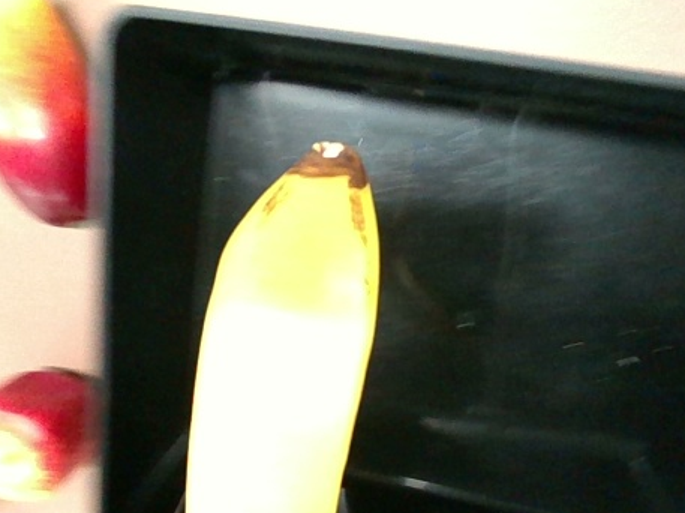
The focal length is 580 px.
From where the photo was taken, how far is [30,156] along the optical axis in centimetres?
26.7

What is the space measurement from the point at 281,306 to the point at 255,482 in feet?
0.116

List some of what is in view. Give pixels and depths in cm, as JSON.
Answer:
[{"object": "banana", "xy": [278, 402], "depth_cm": 10.5}]

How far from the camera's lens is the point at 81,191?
282 mm

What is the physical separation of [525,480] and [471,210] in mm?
158

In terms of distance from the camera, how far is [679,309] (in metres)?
0.296

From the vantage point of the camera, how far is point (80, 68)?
0.934 feet

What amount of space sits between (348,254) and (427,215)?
7.83 inches

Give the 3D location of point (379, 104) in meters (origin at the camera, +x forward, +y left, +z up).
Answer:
(0.291, -0.018, 0.074)

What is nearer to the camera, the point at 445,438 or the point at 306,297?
the point at 306,297

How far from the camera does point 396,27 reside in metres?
0.285

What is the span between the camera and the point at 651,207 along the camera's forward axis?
286mm

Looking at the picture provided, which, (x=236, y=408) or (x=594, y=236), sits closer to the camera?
(x=236, y=408)

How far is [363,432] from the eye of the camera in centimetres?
33.4

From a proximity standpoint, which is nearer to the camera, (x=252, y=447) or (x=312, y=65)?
(x=252, y=447)

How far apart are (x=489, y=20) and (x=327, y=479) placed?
236 mm

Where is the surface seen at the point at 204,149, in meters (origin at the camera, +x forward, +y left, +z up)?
(0.302, 0.072, 0.055)

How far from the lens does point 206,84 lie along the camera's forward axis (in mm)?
292
